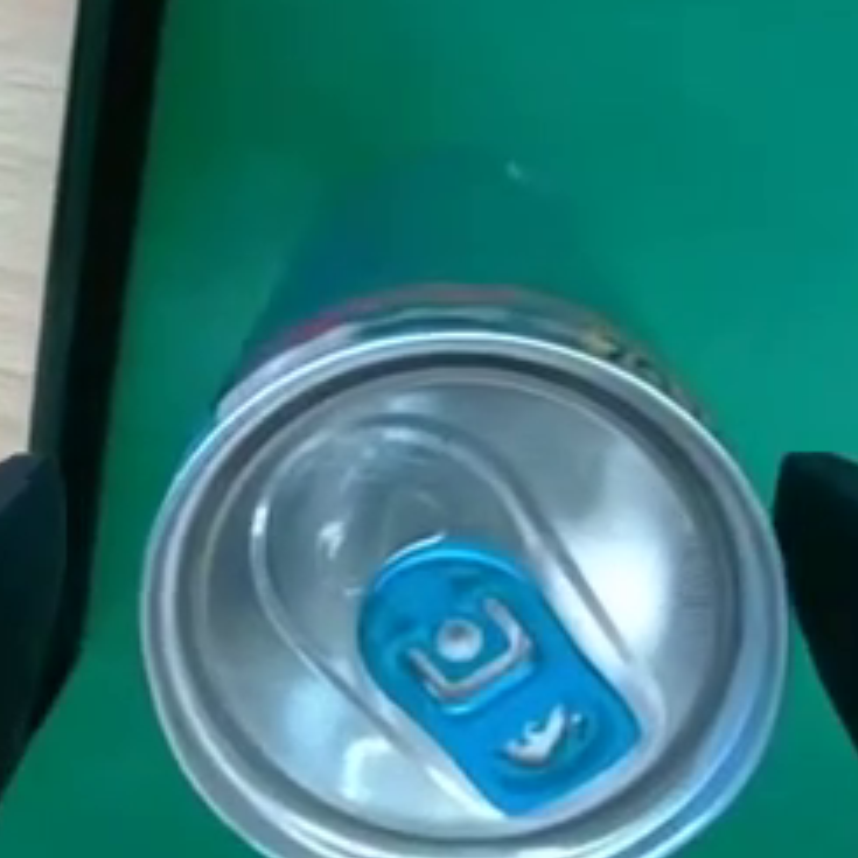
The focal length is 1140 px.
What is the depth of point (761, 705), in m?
0.09
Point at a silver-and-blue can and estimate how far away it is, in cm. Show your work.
Location: (467, 607)
Endpoints: (179, 757), (689, 400)
Size in pixels = √((689 - 179)² + (757 - 400)²) = 623 px
Actual size ≈ 5.1 cm
Distance = focal length × actual size / size in pixels = 1140 × 5.1 / 623 = 9.3 cm
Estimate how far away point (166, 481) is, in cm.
23.1
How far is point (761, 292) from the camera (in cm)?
21.5
